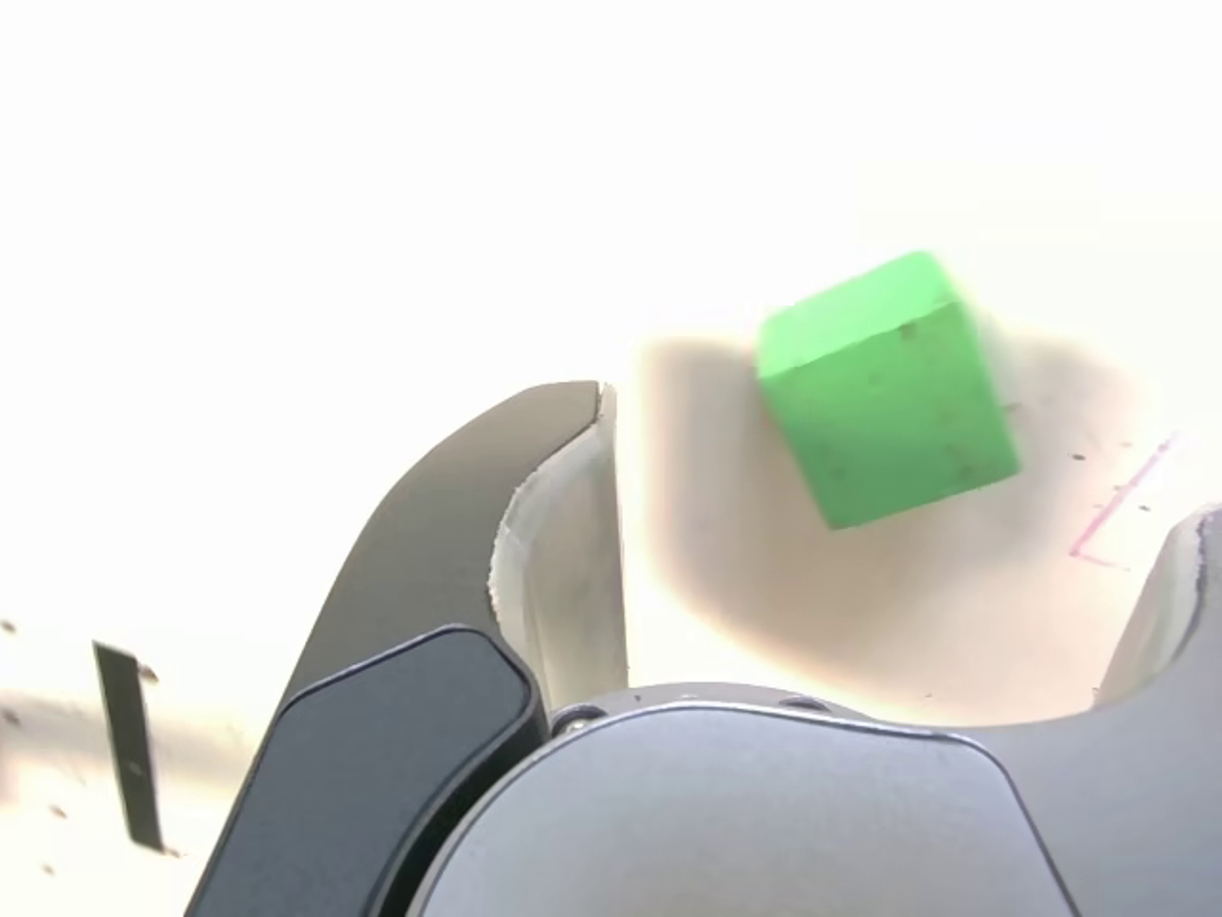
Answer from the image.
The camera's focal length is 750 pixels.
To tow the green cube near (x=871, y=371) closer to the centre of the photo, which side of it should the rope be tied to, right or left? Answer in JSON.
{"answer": "left"}
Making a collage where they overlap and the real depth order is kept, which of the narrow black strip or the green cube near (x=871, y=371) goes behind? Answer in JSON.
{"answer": "the narrow black strip"}
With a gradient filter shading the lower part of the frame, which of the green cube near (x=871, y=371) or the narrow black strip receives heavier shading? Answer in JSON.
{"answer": "the narrow black strip"}
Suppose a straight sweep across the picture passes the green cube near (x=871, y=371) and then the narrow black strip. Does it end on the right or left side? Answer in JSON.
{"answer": "left"}
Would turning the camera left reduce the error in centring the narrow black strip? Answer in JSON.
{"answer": "yes"}
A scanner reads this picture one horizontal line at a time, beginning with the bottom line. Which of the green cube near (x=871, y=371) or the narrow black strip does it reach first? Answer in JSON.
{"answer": "the narrow black strip"}
